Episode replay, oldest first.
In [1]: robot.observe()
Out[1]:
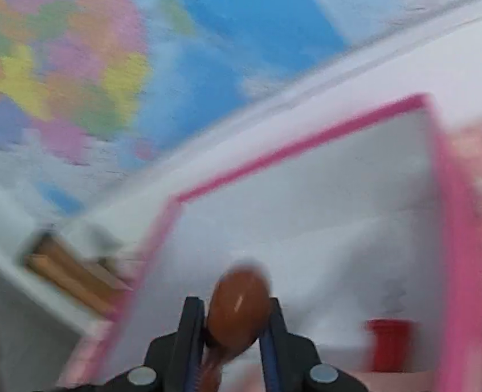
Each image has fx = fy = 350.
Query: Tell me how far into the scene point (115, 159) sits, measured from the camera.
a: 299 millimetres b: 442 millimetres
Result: b
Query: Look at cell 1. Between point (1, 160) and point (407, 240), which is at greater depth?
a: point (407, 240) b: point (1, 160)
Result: b
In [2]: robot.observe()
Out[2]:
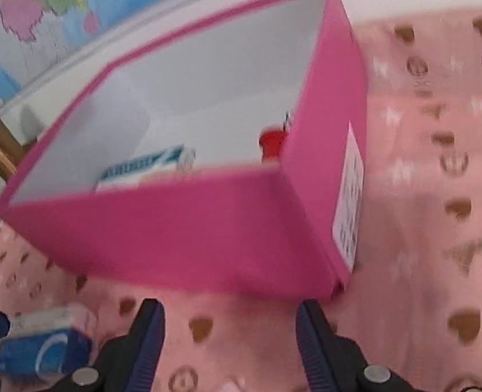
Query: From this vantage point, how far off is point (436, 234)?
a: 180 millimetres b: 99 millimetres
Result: a
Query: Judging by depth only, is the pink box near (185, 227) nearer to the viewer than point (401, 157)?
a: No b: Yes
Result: b
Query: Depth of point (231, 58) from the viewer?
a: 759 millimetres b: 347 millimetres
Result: b
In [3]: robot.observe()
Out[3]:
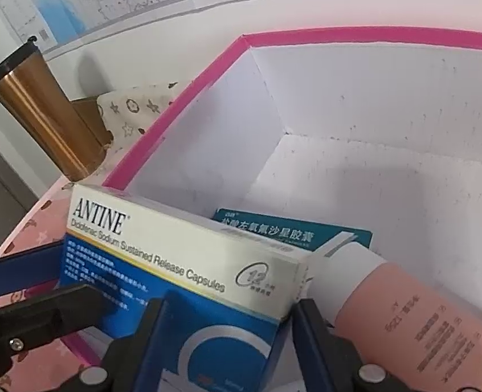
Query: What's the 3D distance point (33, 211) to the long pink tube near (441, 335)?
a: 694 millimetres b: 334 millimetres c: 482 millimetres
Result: c
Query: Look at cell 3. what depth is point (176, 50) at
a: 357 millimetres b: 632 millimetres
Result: a
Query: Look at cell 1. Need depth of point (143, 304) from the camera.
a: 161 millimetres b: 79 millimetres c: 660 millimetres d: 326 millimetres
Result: d
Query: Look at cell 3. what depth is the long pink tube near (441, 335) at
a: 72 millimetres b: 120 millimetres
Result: b
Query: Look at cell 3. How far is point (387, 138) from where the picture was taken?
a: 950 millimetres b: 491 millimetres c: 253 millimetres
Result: c
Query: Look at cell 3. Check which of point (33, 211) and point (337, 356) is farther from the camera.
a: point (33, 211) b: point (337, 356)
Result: a
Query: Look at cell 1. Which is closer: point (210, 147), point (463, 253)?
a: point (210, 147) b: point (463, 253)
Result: b
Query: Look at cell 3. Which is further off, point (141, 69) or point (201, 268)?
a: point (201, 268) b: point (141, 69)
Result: b
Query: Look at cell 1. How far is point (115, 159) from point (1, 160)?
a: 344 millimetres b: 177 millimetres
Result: a
